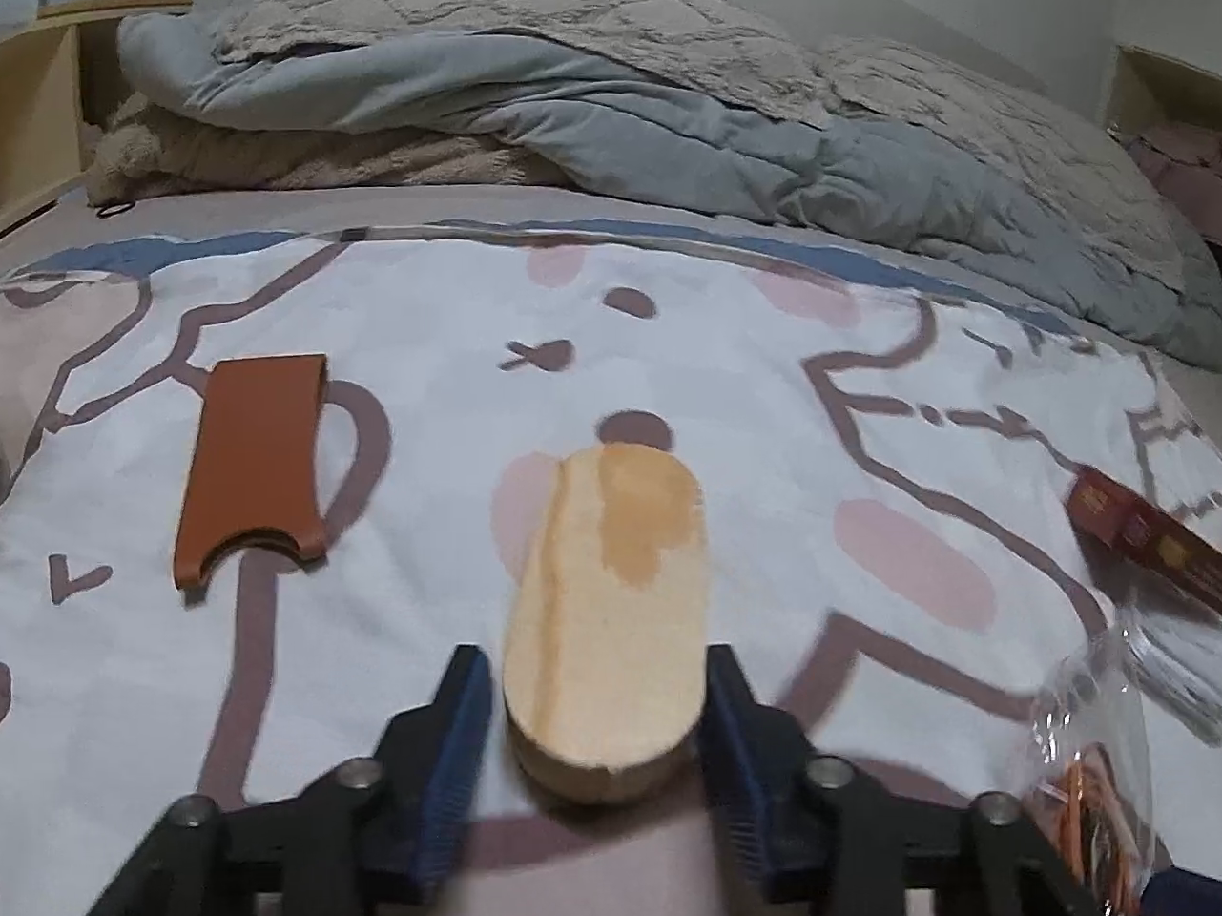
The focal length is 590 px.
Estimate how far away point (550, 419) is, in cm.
19.0
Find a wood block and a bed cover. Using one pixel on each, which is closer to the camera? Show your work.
Wood block: at (606, 628), depth ≈ 11.4 cm
Bed cover: at (881, 430), depth ≈ 21.4 cm
Compare the depths: 11.4 < 21.4
Closer to the camera: wood block
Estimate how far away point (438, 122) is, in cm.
46.2
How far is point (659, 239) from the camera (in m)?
0.273
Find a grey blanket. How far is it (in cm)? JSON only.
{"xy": [638, 137], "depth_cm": 46.7}
